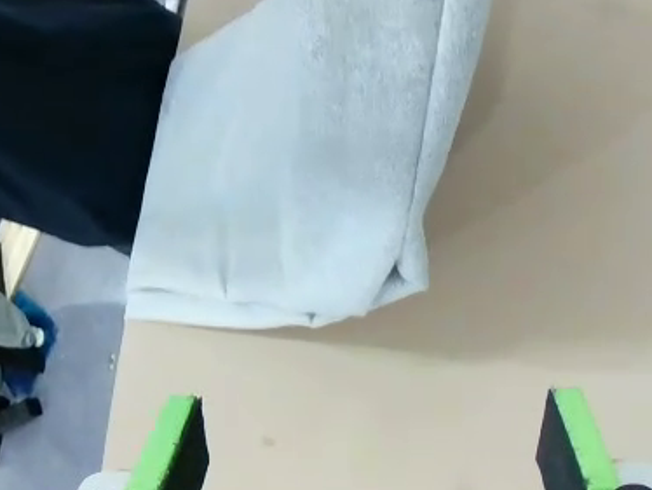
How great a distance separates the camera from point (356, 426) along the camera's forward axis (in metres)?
0.44

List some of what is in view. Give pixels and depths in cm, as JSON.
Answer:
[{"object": "bare brown table", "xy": [614, 197], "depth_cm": 38.7}]

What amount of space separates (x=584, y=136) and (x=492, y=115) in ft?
0.23

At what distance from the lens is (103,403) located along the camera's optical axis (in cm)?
171.4

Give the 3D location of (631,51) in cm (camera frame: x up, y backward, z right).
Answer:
(13.1, -39.8, 22.0)

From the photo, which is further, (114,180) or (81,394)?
(81,394)

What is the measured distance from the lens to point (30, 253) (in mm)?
2073

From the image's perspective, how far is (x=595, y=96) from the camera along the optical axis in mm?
406

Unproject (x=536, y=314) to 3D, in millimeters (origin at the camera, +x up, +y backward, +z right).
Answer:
(-47, -397, 137)

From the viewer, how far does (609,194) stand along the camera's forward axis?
38.9cm

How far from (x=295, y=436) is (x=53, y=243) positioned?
1799 mm

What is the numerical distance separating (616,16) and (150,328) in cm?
47.0

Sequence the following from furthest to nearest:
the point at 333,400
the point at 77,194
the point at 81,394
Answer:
the point at 81,394 > the point at 77,194 > the point at 333,400

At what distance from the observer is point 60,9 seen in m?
0.56

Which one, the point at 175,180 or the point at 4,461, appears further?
the point at 4,461

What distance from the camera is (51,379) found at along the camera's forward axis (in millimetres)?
1853

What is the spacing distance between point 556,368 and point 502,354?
3.8cm

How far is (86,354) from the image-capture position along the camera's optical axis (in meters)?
1.80
